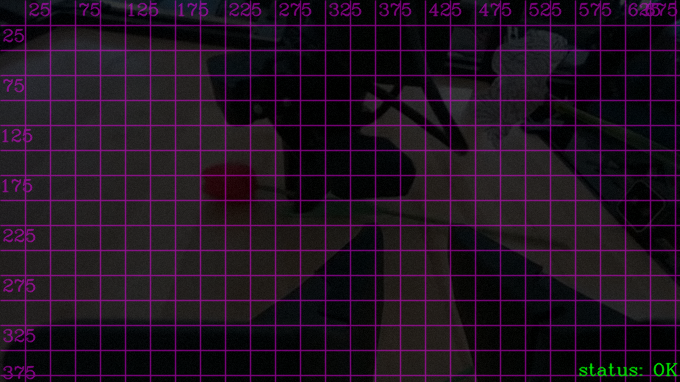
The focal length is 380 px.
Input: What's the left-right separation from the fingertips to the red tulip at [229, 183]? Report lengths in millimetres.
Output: left 139 millimeters
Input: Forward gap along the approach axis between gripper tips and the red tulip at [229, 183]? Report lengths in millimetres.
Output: 203 millimeters
